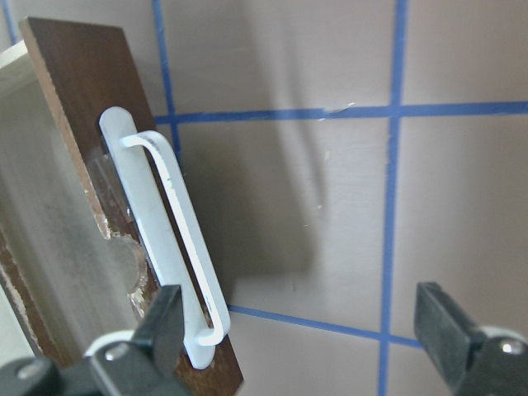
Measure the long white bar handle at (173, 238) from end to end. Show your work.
Real size ≈ 18.0 cm
Endpoints: (126, 111), (214, 346)
Size in the image = sqrt((214 - 126)^2 + (346 - 111)^2) = 251 px
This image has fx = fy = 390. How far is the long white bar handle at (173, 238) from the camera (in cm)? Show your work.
Distance from the camera = focal length * real size / size in the image = 390 * 18.0 / 251 = 28.0 cm
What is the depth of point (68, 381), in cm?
9.6
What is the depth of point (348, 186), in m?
0.37
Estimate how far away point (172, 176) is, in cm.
25.1
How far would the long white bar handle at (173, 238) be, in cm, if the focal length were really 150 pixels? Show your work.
Distance from the camera = focal length * real size / size in the image = 150 * 18.0 / 251 = 10.8 cm
